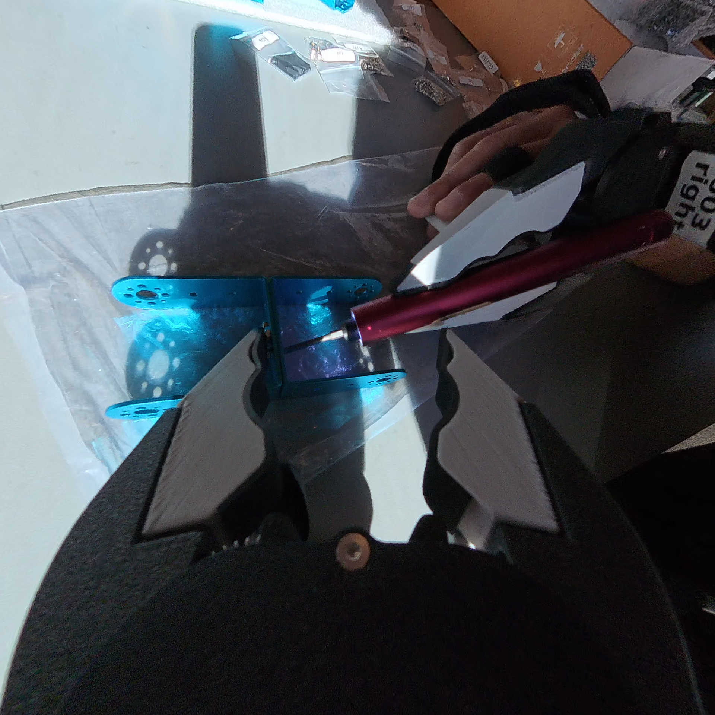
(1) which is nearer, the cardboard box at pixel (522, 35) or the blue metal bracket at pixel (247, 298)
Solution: The blue metal bracket.
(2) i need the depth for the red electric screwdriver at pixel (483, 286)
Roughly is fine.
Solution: 14 cm.
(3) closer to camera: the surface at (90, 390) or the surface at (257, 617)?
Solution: The surface at (257, 617).
